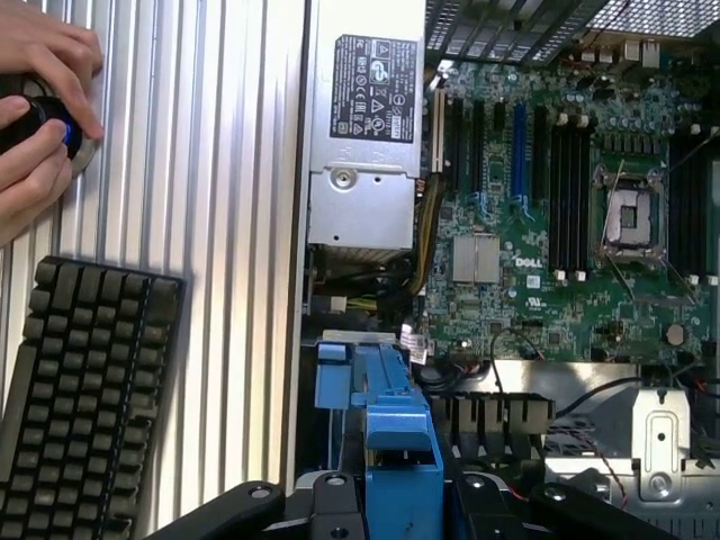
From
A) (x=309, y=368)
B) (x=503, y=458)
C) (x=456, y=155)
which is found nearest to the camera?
(x=309, y=368)

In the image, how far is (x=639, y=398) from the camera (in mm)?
336

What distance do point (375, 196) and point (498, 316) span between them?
211 mm

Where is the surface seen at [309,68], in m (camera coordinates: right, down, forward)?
(-0.029, -0.122, 0.259)

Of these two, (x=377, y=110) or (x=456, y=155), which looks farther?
(x=456, y=155)

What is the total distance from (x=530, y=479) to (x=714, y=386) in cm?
23.2

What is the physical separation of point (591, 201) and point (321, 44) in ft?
0.983

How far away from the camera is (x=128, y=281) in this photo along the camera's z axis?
373 millimetres

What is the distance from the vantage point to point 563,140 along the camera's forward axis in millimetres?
420

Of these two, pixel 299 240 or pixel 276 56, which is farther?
pixel 276 56

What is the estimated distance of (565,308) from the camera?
41.7 centimetres

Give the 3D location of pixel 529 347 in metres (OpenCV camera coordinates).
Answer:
(0.159, 0.067, 0.412)

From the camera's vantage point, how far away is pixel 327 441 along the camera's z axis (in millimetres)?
293

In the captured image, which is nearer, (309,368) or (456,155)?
(309,368)

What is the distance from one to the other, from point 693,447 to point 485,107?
0.333m

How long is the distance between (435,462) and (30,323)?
38.6cm

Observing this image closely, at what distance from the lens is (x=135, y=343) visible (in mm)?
376

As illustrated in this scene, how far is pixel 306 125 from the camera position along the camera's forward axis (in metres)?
0.256

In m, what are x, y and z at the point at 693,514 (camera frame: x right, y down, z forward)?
(0.256, 0.184, 0.336)

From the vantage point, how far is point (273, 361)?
418 mm

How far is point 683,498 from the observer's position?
1.103ft

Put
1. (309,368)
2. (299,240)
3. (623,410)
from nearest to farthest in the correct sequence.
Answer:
(299,240) → (309,368) → (623,410)

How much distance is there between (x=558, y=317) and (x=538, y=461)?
14.3 cm
